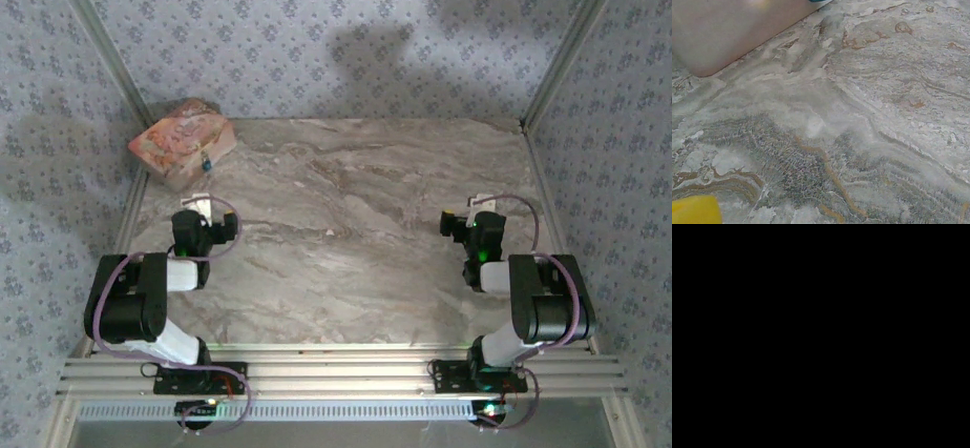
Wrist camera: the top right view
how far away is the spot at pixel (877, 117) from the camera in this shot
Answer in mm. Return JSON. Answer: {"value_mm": 180}
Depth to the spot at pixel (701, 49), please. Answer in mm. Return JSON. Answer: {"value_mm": 203}
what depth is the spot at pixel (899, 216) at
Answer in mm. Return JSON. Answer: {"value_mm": 145}
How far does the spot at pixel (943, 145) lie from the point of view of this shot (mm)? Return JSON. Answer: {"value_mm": 163}
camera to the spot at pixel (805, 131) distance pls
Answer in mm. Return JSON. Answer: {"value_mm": 181}
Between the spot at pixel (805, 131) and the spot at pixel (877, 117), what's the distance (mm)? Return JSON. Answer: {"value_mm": 45}
